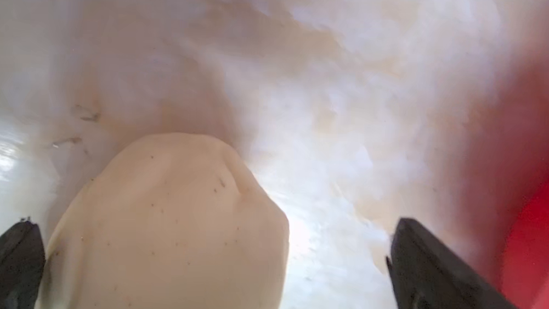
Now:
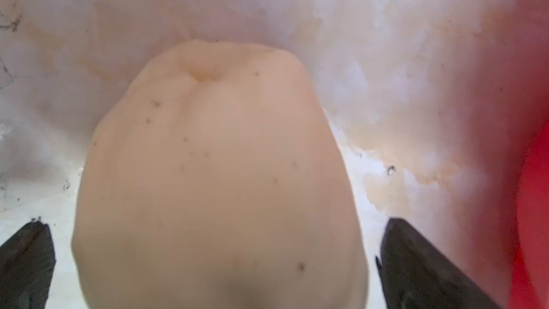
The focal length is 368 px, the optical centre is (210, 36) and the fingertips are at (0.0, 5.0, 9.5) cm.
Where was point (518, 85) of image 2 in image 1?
[503, 167]
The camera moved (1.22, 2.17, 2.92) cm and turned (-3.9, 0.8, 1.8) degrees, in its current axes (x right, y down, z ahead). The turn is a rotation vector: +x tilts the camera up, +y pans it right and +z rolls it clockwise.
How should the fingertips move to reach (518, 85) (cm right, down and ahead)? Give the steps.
Match in image 1: (503, 167)
Lens distortion: small, but non-square pixels can throw off triangulation
Depth ≈ 14.2 cm
Right of the camera = (x - centre x) · depth / focal length = (518 - 210) · 14.2 / 368 = 11.9 cm
Down from the camera = (y - centre y) · depth / focal length = (85 - 36) · 14.2 / 368 = 1.9 cm
Offset = (right, down, depth) - fingertips = (11.9, 1.9, 14.2) - (0.0, 5.0, 9.5) = (11.9, -3.1, 4.7) cm
Is that point where the fingertips would close? no
